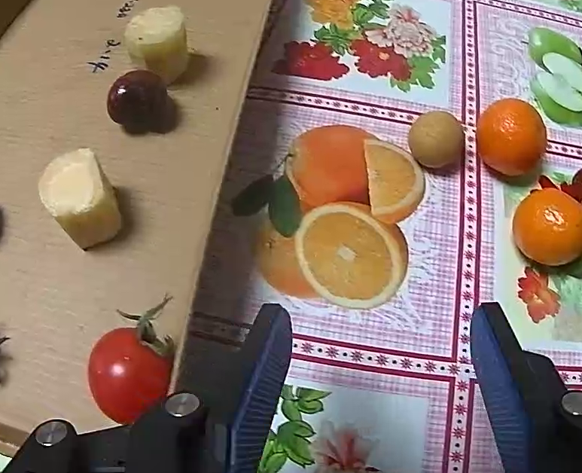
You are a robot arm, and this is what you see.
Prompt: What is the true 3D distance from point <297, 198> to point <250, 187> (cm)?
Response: about 2.2 cm

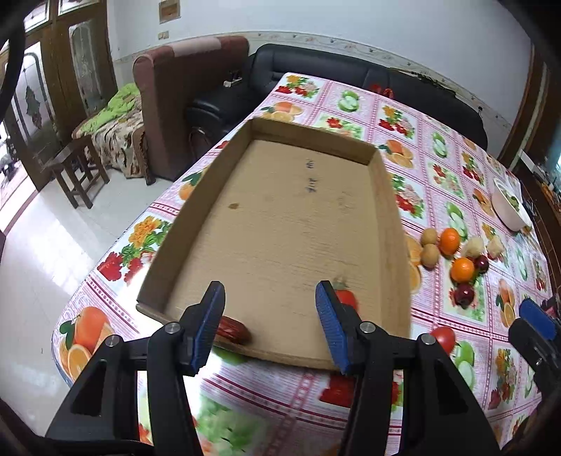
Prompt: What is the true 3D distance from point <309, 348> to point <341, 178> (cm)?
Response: about 22.1 cm

